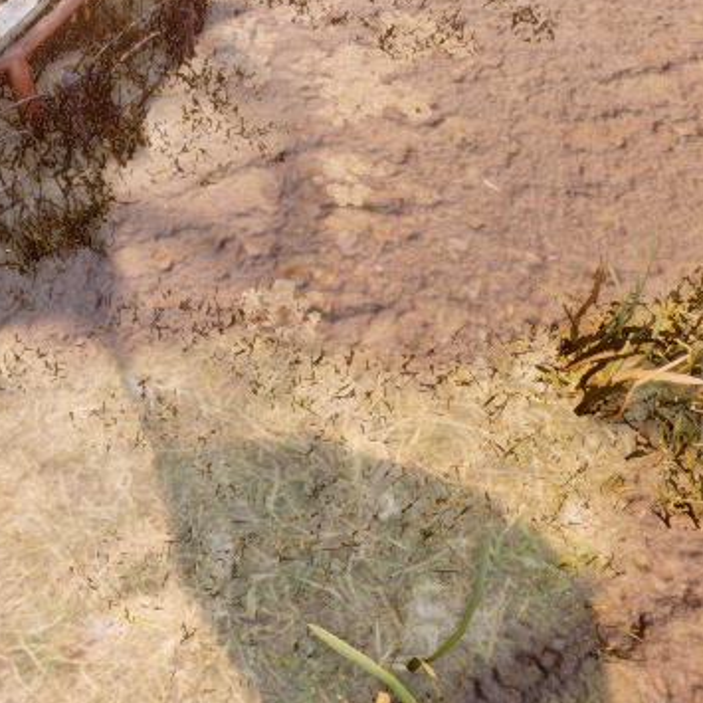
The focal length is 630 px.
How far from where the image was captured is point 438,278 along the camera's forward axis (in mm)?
5732

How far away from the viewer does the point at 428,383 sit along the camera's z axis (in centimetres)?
505

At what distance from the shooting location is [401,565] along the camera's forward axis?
396cm

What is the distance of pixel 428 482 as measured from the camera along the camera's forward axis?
14.6ft

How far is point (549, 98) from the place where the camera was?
7.56 m

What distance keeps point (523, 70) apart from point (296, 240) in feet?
11.8

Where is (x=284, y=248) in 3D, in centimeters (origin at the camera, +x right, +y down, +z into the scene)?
(-63, -86, 572)

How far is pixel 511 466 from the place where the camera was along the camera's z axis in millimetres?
4685

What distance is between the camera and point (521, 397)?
5157 mm

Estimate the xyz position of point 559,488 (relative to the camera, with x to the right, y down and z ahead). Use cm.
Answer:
(138, 97, 453)

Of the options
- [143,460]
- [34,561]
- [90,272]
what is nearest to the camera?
[34,561]

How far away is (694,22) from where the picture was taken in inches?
373

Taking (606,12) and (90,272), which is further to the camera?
(606,12)

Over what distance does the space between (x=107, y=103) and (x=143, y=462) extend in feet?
13.0

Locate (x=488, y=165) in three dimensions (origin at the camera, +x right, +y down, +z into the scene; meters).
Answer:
(1.24, -1.72, 6.80)

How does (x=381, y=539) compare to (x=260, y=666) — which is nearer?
(x=260, y=666)

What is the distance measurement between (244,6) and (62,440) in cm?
629

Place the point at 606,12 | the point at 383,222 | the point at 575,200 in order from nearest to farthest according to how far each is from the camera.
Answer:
the point at 383,222
the point at 575,200
the point at 606,12

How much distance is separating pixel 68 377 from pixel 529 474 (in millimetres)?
3414

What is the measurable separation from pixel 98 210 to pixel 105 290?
1.00 meters

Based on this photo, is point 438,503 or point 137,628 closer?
point 137,628

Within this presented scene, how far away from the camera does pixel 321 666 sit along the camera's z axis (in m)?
3.48

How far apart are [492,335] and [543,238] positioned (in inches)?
55.3
